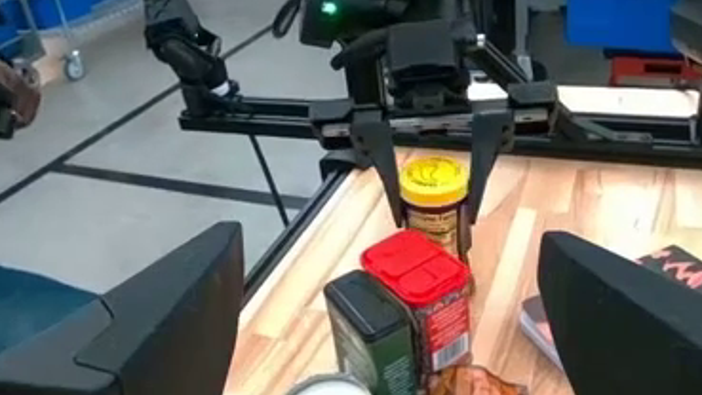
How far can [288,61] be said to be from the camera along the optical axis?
2982mm

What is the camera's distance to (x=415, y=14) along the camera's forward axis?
18.20 inches

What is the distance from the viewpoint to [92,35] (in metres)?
4.051

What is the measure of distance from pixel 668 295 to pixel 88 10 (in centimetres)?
393.4

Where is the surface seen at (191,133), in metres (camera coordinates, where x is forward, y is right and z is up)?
(2.511, -0.660, 0.265)

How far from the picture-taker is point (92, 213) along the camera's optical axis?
2.092m

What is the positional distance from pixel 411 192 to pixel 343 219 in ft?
0.566

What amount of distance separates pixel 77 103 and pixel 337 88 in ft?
4.480

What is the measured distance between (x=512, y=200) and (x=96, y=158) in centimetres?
221.3

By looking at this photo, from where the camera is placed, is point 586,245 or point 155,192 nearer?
point 586,245

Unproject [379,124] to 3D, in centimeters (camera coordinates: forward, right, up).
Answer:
(44.8, 2.1, 5.4)

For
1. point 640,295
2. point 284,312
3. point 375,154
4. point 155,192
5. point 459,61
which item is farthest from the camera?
point 155,192

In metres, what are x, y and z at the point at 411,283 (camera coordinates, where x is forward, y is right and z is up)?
(0.382, 0.037, -0.052)

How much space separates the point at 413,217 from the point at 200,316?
0.365m

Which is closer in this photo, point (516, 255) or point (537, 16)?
point (516, 255)

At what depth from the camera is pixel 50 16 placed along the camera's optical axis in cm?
337.1

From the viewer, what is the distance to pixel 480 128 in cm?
43.6

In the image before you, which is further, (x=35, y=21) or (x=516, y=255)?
(x=35, y=21)

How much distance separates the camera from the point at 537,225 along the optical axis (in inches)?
21.43

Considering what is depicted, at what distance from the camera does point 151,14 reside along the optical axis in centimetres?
70.9

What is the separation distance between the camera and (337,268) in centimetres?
53.1

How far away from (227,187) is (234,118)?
1.359 meters

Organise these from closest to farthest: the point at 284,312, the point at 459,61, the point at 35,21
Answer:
the point at 459,61 → the point at 284,312 → the point at 35,21
